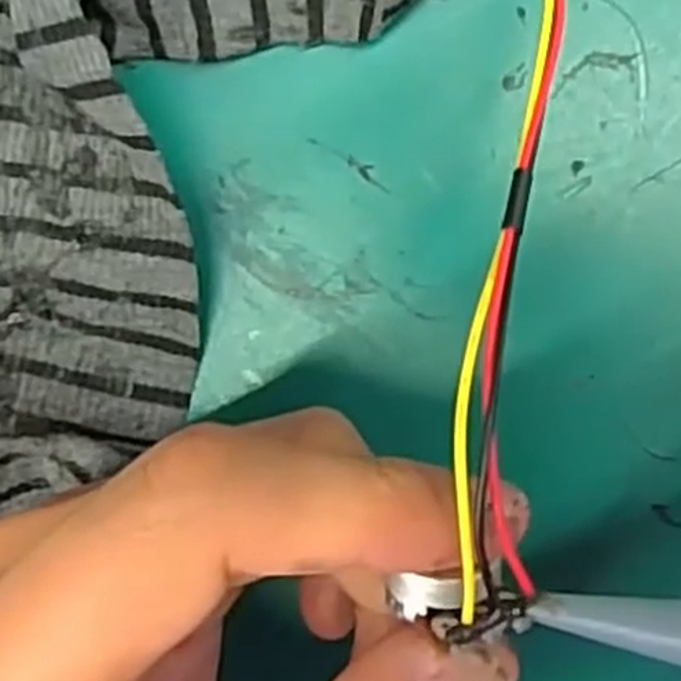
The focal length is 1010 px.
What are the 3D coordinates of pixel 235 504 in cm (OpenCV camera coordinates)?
(-1.2, 2.0, 12.5)

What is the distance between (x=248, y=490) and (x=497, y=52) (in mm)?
115

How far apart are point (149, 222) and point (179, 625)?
0.09 metres

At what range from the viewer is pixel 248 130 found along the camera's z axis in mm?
205

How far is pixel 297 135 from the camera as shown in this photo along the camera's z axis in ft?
0.67

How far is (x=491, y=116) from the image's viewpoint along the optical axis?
0.20 m

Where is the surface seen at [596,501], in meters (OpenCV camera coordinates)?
(0.052, 0.033, 0.207)

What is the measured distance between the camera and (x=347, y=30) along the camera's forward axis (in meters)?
0.20

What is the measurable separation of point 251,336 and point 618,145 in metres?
0.09

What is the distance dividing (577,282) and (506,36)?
52 mm

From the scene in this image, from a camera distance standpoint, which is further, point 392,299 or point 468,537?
point 392,299

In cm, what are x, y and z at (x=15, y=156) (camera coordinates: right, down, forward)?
(-6.5, -3.7, 20.5)

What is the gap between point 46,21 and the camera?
0.582ft

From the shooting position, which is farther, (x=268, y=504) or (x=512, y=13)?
(x=512, y=13)

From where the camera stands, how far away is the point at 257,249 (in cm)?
20.8

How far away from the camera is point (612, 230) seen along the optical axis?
0.20 m

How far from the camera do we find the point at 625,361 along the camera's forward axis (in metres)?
0.20

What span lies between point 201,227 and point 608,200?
84 mm

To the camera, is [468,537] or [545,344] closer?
[468,537]

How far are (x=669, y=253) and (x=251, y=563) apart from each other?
11.7cm

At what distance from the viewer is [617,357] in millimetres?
205
